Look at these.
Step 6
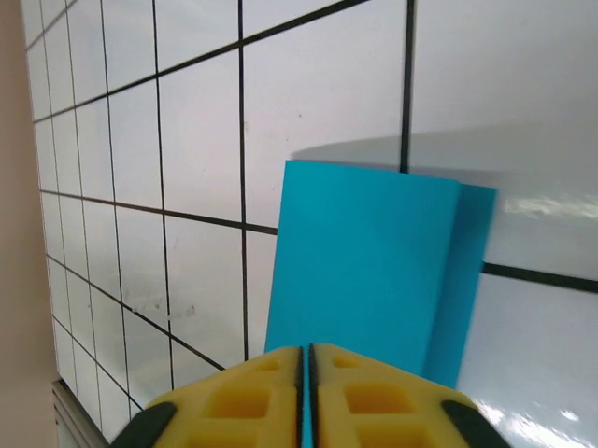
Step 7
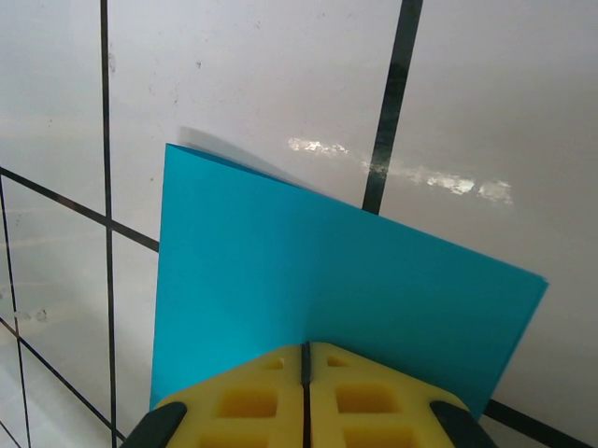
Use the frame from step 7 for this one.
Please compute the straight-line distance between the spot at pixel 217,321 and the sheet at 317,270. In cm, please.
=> approx 4.0 centimeters
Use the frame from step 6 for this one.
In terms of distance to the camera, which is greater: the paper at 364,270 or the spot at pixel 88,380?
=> That would be the spot at pixel 88,380.
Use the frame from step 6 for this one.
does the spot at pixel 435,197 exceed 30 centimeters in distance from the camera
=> No
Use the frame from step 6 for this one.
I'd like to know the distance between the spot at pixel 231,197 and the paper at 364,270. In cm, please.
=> I'd say 10.1 centimeters.
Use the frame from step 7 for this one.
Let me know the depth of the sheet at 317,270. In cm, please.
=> I'd estimate 8.6 centimeters.
